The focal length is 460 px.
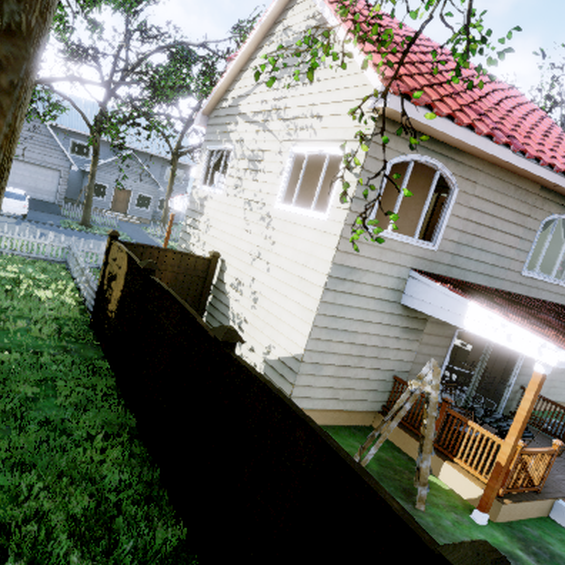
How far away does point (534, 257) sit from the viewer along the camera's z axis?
14.1 meters

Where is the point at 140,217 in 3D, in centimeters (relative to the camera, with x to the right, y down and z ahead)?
(-1291, -585, 3987)

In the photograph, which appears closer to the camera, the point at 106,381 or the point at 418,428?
the point at 106,381

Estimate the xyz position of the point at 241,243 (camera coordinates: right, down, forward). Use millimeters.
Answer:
(-1093, -998, 11664)

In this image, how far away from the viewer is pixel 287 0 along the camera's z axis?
1153cm

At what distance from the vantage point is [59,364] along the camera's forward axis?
8.43 meters

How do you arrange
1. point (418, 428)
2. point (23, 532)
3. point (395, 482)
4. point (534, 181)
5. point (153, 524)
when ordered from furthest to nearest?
point (534, 181)
point (418, 428)
point (395, 482)
point (153, 524)
point (23, 532)

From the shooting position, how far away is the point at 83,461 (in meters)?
5.83

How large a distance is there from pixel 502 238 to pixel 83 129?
36992 mm

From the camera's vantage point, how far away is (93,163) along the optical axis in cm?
2796

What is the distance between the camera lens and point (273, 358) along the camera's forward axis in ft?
32.0

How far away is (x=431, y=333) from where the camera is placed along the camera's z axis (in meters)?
10.7

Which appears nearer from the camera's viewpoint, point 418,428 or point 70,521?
point 70,521

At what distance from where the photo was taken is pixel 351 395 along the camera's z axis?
32.7ft

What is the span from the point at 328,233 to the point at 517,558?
592cm

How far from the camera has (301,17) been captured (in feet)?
35.9

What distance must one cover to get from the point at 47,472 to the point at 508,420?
9009mm

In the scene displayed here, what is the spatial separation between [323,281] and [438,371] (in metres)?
2.53

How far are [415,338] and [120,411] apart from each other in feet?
21.2

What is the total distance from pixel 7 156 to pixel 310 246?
8.17 meters

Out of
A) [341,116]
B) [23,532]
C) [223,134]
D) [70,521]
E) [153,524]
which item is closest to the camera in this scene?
[23,532]

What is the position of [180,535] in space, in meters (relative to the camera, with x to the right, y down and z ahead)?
(-1.23, 3.02, 5.28)
